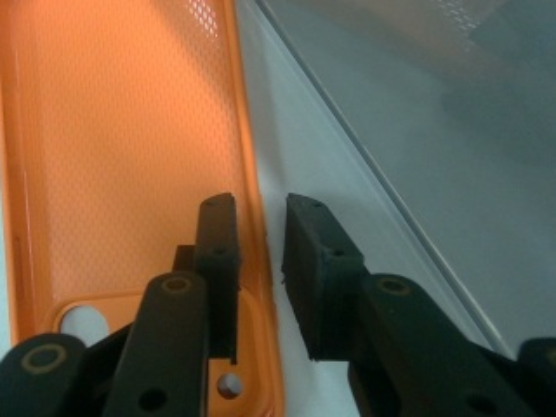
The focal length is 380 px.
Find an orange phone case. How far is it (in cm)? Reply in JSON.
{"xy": [122, 113], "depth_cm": 11.9}
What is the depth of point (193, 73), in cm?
11.8
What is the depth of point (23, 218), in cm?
11.9
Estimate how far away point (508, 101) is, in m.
0.11
